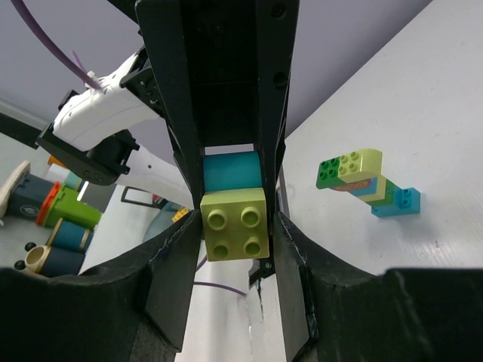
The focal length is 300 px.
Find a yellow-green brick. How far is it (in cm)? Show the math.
Position in the image: (234, 214)
Opposite edges: (232, 190), (237, 259)
Size in pixels = √((237 − 232)² + (259 − 190)²) = 69 px
Physical size ≈ 3.5 cm
Depth = focal length × physical size ÷ size in pixels = 300 × 3.5 ÷ 69 = 15.2 cm
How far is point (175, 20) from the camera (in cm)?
13.9
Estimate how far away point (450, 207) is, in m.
0.368
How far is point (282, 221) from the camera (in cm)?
12.5
